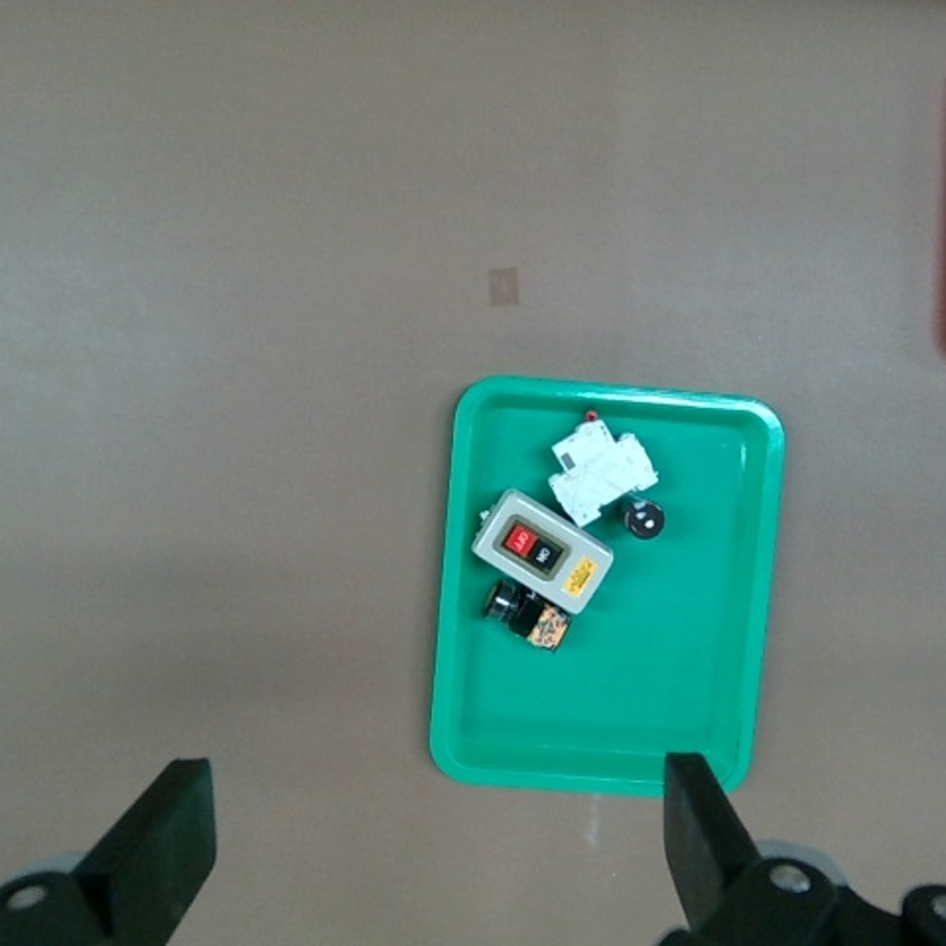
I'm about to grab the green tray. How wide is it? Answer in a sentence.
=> The true width of the green tray is 26.3cm.
